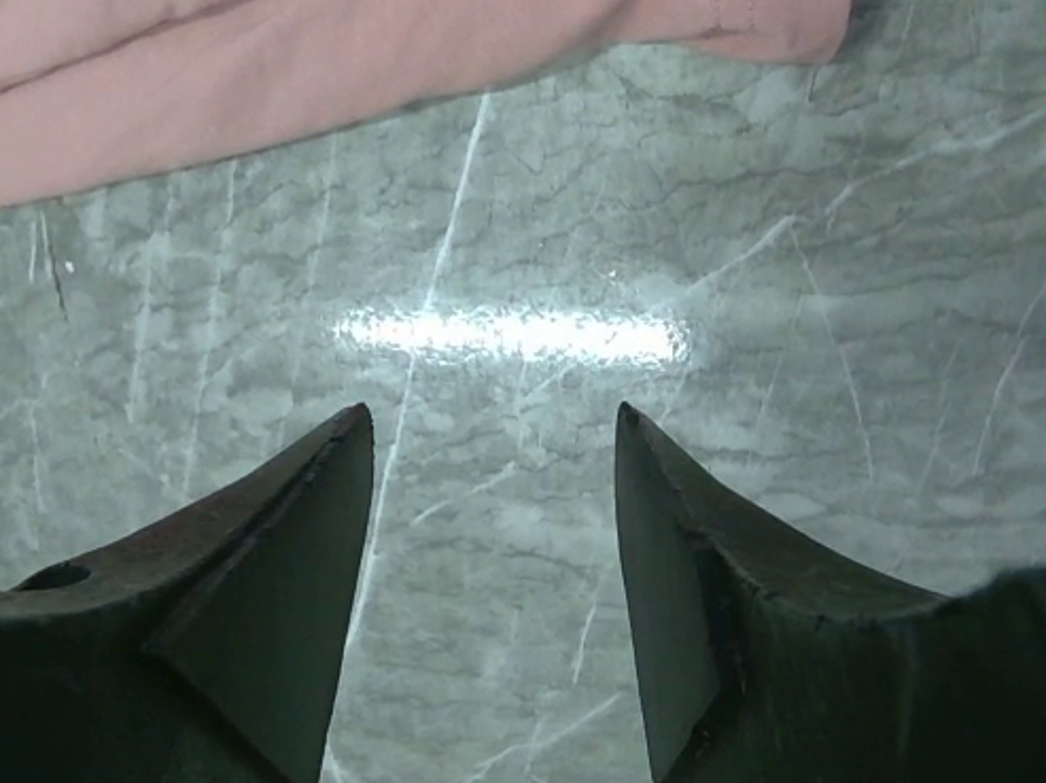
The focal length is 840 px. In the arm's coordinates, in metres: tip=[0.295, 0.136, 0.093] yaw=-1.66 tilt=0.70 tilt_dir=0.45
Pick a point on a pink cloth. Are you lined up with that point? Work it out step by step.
Pink cloth: pixel (71, 5)
Spot straight below the gripper: (626, 314)
Error right in the image ≈ -0.171 m
Error up in the image ≈ 0.082 m
Image right, in the arm's axes = (cos(yaw), sin(yaw)) = (cos(-1.66), sin(-1.66)) = (-0.089, -0.996)
Image up, in the arm's axes = (-sin(yaw), cos(yaw)) = (0.996, -0.089)
Move = error right × image right + error up × image up = -0.171 × (-0.089, -0.996) + 0.082 × (0.996, -0.089) = (0.097, 0.163) m
New position = tip + move = (0.295, 0.136) + (0.097, 0.163) = (0.392, 0.299) m
Distance to move = √(0.097² + 0.163²) = 0.190 m
Lined up (within 0.02 m)? 0.190 ≥ 0.02, so no
